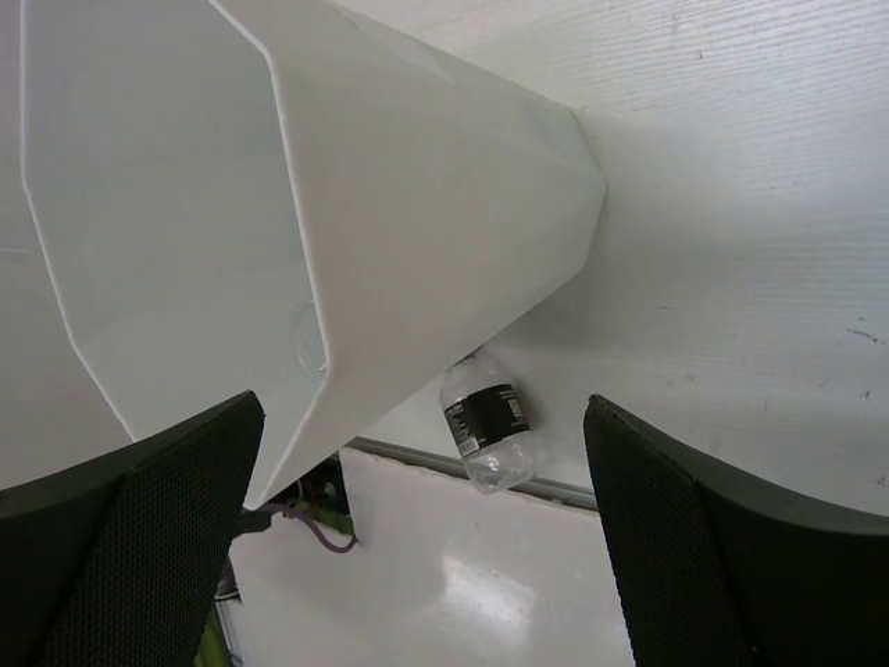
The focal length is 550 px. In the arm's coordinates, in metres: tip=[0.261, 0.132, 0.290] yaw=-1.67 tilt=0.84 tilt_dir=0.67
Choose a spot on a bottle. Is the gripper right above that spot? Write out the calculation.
Bottle: pixel (492, 434)
Spot straight below the gripper: (692, 264)
Gap right in the picture: about -0.113 m
Gap up in the picture: about -0.139 m
Picture right, in the arm's axes = (cos(yaw), sin(yaw)) = (cos(-1.67), sin(-1.67)) = (-0.099, -0.995)
Picture up, in the arm's axes = (-sin(yaw), cos(yaw)) = (0.995, -0.099)
Move = gap right * picture right + gap up * picture up = -0.113 * (-0.099, -0.995) + (-0.139) * (0.995, -0.099) = (-0.127, 0.126) m
Target = tip + move = (0.261, 0.132) + (-0.127, 0.126) = (0.134, 0.258) m
Distance to move = sqrt((-0.127)^2 + 0.126^2) = 0.179 m
Lined up (within 0.02 m)? 0.179 >= 0.02, so no
